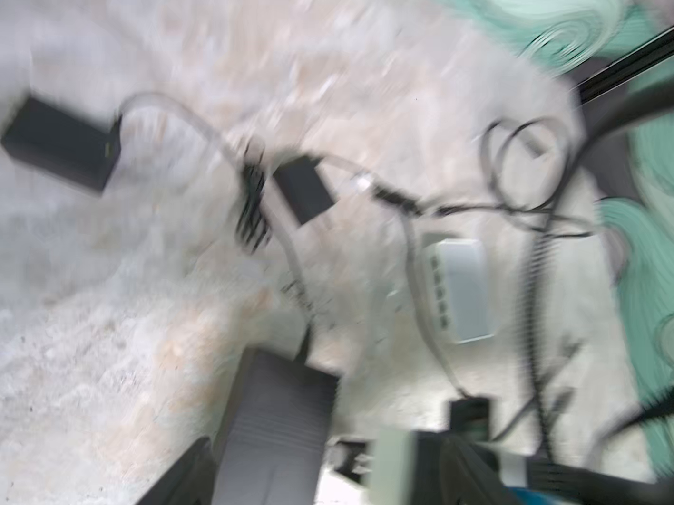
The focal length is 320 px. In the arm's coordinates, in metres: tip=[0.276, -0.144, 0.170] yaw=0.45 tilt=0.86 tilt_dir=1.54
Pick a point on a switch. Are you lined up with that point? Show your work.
Switch: pixel (273, 449)
Going straight down, the gripper lands at: (233, 408)
Gap right in the image ≈ 0.024 m
Gap up in the image ≈ -0.023 m
Image right, in the arm's axes = (cos(yaw), sin(yaw)) = (cos(0.45), sin(0.45)) = (0.900, 0.435)
Image up, in the arm's axes = (-sin(yaw), cos(yaw)) = (-0.435, 0.900)
Move = gap right * image right + gap up * image up = 0.024 * (0.900, 0.435) + (-0.023) * (-0.435, 0.900) = (0.032, -0.010) m
New position = tip + move = (0.276, -0.144) + (0.032, -0.010) = (0.308, -0.154) m
Distance to move = sqrt(0.032^2 + (-0.010)^2) = 0.034 m
Lined up (within 0.02 m)? 0.034 >= 0.02, so no
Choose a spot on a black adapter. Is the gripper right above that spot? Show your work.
Black adapter: pixel (57, 145)
Going straight down, the gripper lands at: (233, 408)
Gap right in the image ≈ -0.110 m
Gap up in the image ≈ 0.143 m
Image right, in the arm's axes = (cos(yaw), sin(yaw)) = (cos(0.45), sin(0.45)) = (0.900, 0.435)
Image up, in the arm's axes = (-sin(yaw), cos(yaw)) = (-0.435, 0.900)
Move = gap right * image right + gap up * image up = -0.110 * (0.900, 0.435) + 0.143 * (-0.435, 0.900) = (-0.161, 0.081) m
New position = tip + move = (0.276, -0.144) + (-0.161, 0.081) = (0.115, -0.063) m
Distance to move = sqrt((-0.161)^2 + 0.081^2) = 0.180 m
Lined up (within 0.02 m)? 0.180 >= 0.02, so no
